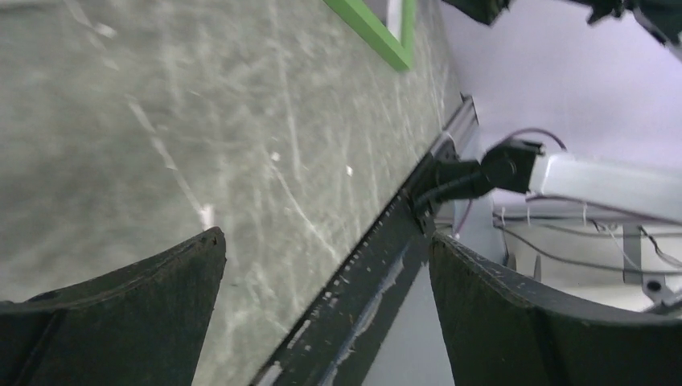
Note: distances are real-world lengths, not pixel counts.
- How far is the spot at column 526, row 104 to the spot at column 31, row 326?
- About 79.8 cm
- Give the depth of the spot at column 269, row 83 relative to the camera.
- About 29.8 cm
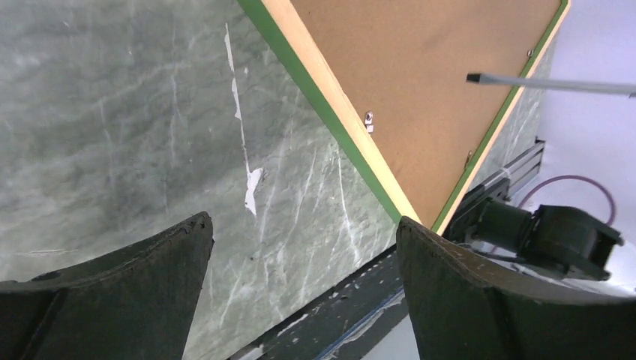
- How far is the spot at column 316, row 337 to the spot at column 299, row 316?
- About 3.9 cm
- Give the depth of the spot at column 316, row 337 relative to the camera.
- About 29.9 cm
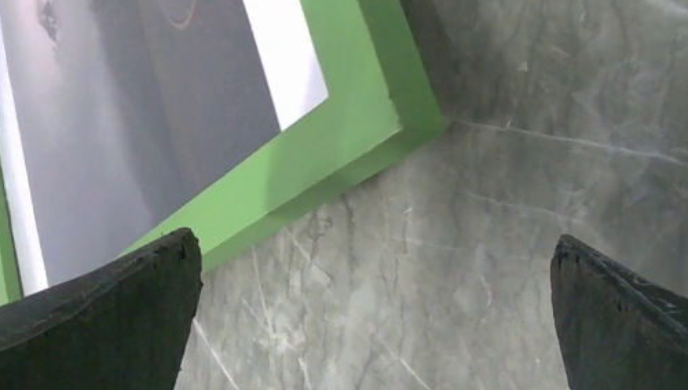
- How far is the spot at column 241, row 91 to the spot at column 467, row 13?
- About 9.6 cm
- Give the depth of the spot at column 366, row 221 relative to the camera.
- About 22.0 cm
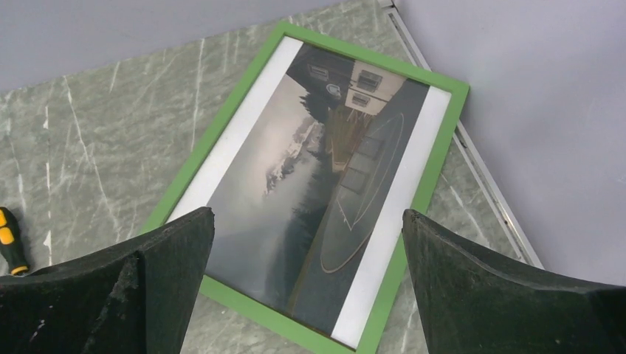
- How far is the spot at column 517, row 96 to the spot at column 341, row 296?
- About 34.0 cm
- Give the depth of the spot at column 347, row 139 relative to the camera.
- About 47.7 cm
